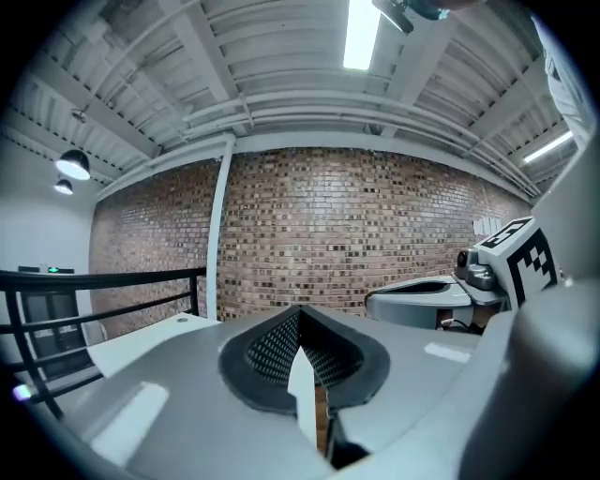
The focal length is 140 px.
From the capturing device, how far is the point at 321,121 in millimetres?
1505

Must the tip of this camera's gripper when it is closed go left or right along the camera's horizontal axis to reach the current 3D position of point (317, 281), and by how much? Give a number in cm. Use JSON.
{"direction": "right", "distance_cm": 15.3}

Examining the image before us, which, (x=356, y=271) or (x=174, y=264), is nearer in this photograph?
(x=356, y=271)

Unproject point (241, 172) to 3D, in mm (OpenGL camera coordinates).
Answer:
(-684, 773, -1495)

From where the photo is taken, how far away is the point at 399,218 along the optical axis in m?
1.330

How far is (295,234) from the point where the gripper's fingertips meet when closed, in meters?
1.266

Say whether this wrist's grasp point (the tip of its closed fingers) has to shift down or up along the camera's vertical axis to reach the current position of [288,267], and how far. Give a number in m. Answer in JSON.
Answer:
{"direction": "down", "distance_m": 0.228}

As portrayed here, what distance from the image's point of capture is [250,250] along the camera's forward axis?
1378mm

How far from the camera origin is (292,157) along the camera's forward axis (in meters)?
1.479

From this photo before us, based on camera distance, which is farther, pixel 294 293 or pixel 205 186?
pixel 205 186

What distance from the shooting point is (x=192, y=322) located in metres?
0.600

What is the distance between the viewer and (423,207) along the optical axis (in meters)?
1.326

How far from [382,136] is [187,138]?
2.540 m

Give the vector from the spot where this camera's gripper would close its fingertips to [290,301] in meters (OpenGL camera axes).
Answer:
(-0.105, -0.555, -1.186)

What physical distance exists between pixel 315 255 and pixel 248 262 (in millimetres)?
665

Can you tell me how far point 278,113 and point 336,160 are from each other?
80.3cm

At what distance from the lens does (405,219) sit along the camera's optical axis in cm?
132.4

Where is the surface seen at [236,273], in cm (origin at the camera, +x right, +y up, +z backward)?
(-64.9, -35.8, -135.8)

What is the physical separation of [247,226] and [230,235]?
0.701 ft

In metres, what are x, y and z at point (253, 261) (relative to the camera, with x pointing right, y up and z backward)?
(-0.465, -0.227, -1.363)

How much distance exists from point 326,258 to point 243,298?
0.932 m

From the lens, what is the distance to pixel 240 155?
1527 mm

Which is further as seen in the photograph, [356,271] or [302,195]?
[302,195]

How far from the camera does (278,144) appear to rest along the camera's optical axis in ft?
4.916

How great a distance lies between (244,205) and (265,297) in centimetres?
97.7
